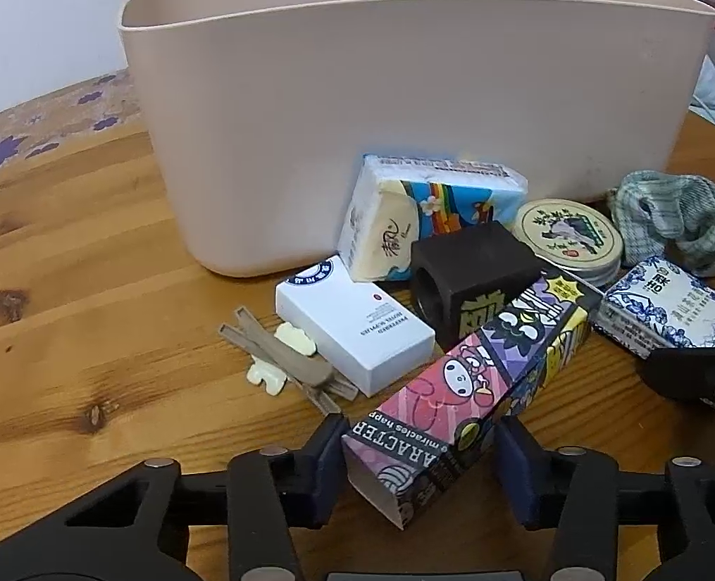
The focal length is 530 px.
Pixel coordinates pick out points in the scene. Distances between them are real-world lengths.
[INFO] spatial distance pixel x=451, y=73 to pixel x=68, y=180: 11.4 in
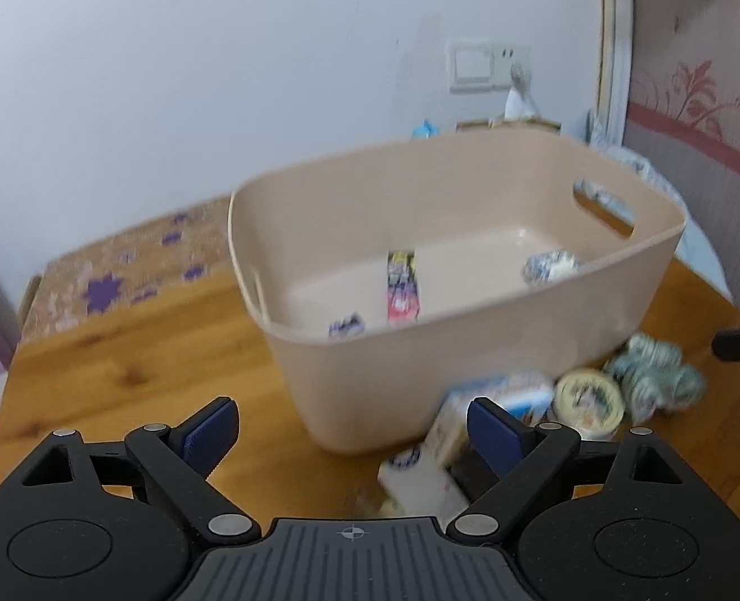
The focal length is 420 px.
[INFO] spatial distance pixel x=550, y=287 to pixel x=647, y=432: 4.1 in
